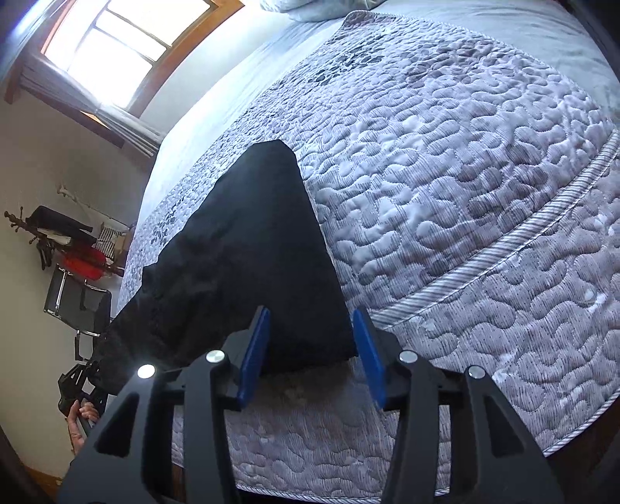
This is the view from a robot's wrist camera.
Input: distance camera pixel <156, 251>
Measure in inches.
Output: About 21.4 in
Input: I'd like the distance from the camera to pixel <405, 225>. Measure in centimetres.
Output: About 17.6 cm
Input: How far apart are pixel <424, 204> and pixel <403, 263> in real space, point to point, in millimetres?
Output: About 50 mm
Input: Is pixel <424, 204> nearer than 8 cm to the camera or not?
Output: No
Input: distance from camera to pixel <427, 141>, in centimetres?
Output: About 18.1 cm
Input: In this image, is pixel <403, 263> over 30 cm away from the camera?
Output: No
